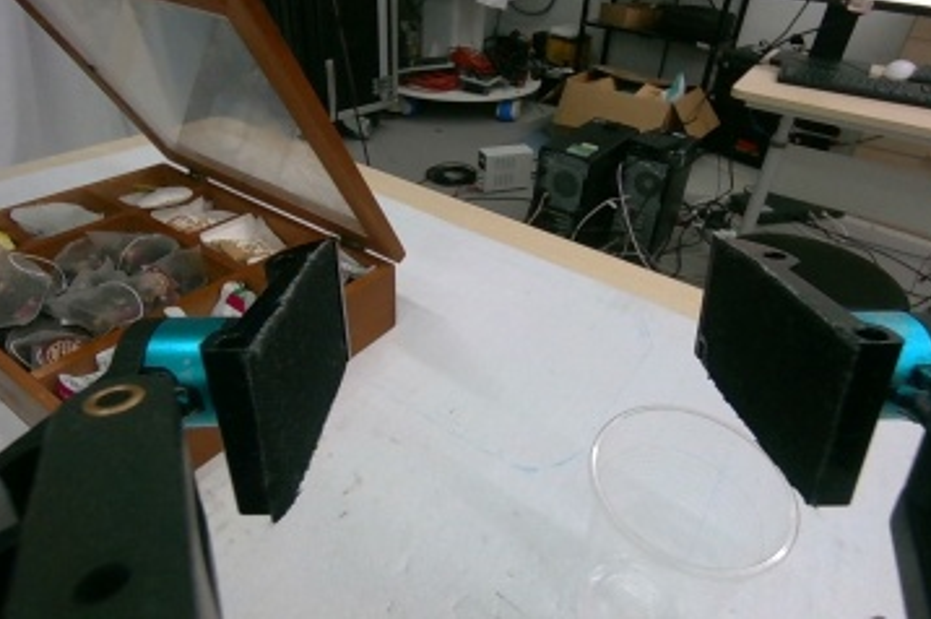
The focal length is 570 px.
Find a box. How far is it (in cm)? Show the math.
Location: (609, 94)
Endpoints: (562, 95), (712, 107)
Apparent size = sqrt((712 - 562)^2 + (107 - 95)^2) = 150 px
Real size ≈ 65.9 cm
Depth = focal length * real size / apparent size = 570 * 65.9 / 150 = 250.4 cm
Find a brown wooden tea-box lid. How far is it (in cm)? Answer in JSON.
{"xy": [185, 55], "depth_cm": 29.3}
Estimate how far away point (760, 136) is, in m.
2.486
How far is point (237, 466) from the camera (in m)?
0.076
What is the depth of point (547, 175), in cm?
169.1
